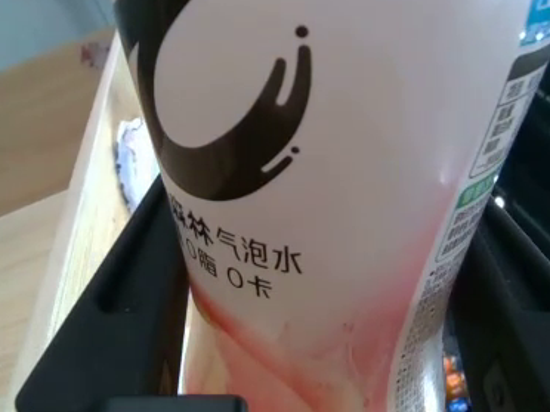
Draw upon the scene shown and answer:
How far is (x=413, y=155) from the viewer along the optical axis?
6.0 cm

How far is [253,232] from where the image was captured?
7.0 cm

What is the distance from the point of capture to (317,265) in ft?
0.232

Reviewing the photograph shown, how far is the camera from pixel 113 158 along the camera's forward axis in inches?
23.46

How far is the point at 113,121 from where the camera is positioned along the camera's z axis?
2.142 ft

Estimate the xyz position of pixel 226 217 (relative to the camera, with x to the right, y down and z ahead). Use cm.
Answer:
(-0.7, 0.2, 7.0)

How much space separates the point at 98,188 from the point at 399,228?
48.4 centimetres

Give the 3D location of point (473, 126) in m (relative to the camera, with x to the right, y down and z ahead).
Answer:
(0.025, -0.010, 0.060)

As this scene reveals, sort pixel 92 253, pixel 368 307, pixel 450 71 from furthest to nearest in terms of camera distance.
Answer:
pixel 92 253 → pixel 368 307 → pixel 450 71

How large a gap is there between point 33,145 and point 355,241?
1281 millimetres

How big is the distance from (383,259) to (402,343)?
0.073ft

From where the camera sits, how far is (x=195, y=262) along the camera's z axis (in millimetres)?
84

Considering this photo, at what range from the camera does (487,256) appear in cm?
8.9

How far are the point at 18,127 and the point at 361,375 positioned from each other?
1268 mm

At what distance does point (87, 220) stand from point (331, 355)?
1.348 ft

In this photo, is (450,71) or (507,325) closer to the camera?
(450,71)

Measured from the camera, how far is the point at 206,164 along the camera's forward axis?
66mm

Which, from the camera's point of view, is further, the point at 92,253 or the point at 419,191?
the point at 92,253

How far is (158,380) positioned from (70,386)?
13mm

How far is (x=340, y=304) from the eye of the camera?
7.6cm

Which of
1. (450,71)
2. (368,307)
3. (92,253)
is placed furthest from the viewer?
(92,253)

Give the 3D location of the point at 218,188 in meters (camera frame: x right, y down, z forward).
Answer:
(-0.008, -0.002, 0.068)
